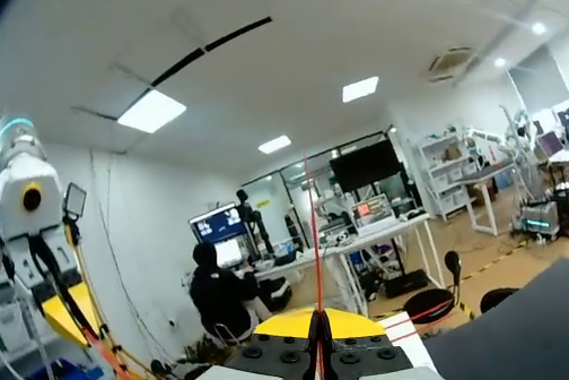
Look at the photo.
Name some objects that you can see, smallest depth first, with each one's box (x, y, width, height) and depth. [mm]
1. white desk: [336, 214, 109, 103], 1749 mm
2. ceiling light panel: [117, 90, 69, 43], 1851 mm
3. large black screen: [330, 140, 71, 52], 2158 mm
4. white desk: [456, 163, 58, 73], 2266 mm
5. computer monitor: [189, 204, 58, 39], 2350 mm
6. computer monitor: [215, 238, 29, 30], 2416 mm
7. ceiling air conditioner: [428, 46, 44, 37], 3160 mm
8. ceiling light panel: [342, 77, 37, 26], 3437 mm
9. ceiling light panel: [259, 135, 32, 19], 4645 mm

